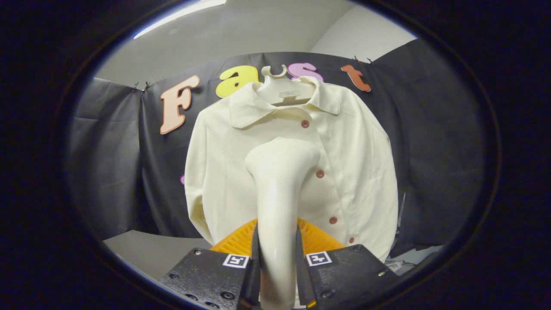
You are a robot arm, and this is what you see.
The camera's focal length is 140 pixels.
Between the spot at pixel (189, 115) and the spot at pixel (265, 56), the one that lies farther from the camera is the spot at pixel (265, 56).
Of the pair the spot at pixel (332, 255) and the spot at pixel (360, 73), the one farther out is the spot at pixel (360, 73).
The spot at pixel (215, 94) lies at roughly 23.0 in from the camera.
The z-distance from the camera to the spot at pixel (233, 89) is 23.2 in.
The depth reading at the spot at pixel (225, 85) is 23.1 in.
